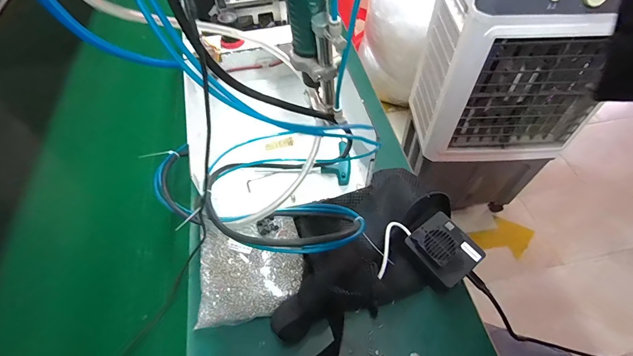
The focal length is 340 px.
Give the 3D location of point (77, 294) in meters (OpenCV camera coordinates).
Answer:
(-0.530, 0.259, 0.745)

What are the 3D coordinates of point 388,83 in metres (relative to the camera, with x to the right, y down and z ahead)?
(0.312, -0.409, 1.452)

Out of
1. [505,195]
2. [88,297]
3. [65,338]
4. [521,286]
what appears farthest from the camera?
[505,195]

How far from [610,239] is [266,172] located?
1.286 metres

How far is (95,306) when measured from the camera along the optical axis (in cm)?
75.1

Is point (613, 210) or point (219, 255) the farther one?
point (613, 210)

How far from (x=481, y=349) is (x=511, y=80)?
649 millimetres

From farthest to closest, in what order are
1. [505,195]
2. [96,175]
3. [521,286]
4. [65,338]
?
[505,195] > [521,286] > [96,175] > [65,338]

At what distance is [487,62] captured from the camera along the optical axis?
736 millimetres

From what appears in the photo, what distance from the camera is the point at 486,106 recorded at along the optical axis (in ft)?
2.777

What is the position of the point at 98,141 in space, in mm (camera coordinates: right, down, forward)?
(-625, -104, 964)

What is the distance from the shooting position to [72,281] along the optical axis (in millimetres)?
757

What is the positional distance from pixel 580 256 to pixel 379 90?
3.185 ft

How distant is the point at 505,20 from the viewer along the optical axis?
0.652 meters

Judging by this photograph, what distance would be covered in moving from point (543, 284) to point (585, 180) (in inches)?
21.21

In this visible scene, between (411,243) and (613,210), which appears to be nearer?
(411,243)

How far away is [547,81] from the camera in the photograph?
2.505 ft

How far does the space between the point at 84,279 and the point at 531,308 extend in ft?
3.962

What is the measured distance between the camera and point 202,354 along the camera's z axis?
38.1 centimetres

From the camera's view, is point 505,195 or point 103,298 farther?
point 505,195

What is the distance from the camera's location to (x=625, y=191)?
1231mm

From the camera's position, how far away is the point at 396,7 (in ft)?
3.894

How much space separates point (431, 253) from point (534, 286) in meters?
0.870
